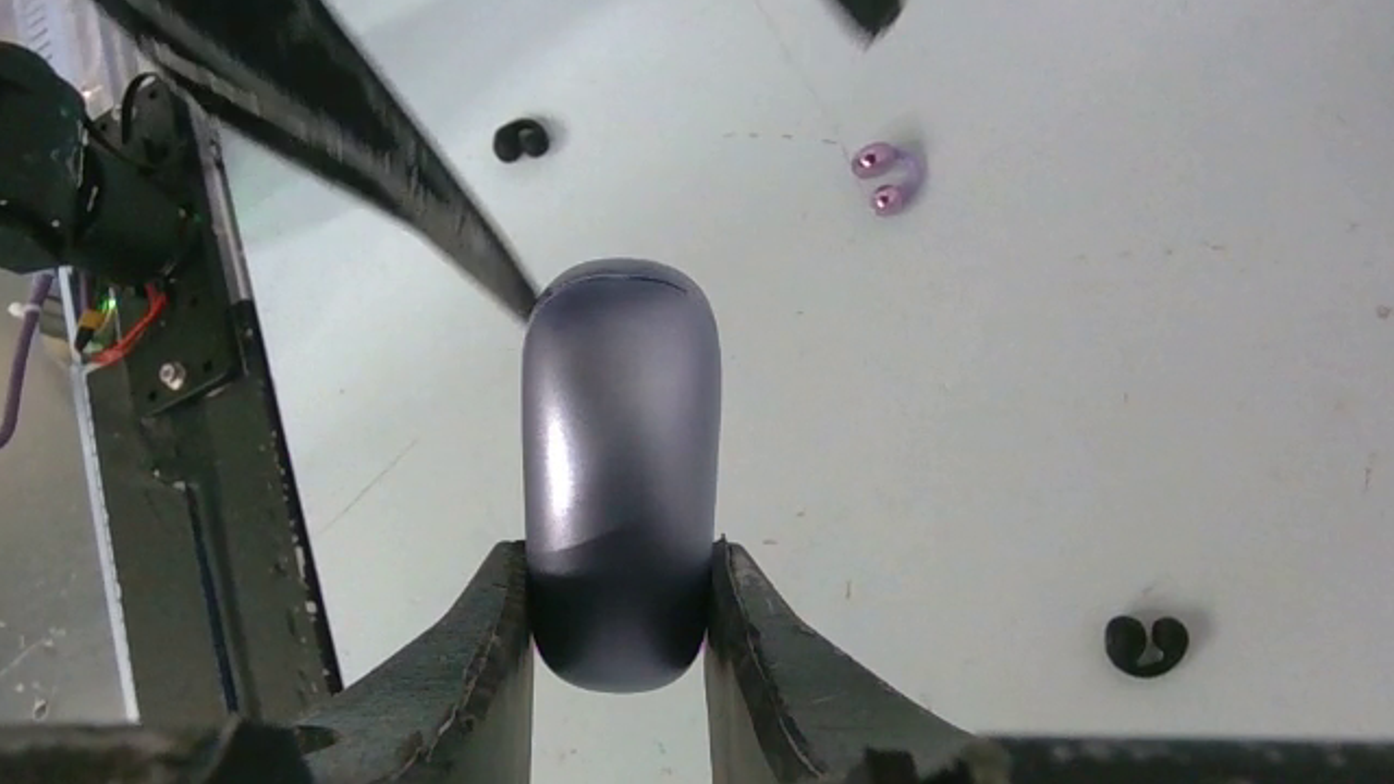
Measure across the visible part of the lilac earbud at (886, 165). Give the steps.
Physical span ≈ 2.9 cm
Opposite edges: (873, 143), (908, 204)
Apparent span = √((908 - 873)² + (204 - 143)²) = 70 px
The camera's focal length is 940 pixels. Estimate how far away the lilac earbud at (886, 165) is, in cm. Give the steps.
Depth = focal length × physical span / apparent span = 940 × 2.9 / 70 = 38.9 cm
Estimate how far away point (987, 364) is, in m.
0.371
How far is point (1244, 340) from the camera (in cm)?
34.1
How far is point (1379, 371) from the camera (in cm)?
32.5
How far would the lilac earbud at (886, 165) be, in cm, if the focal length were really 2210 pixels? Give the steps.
Depth = focal length × physical span / apparent span = 2210 × 2.9 / 70 = 91.6 cm
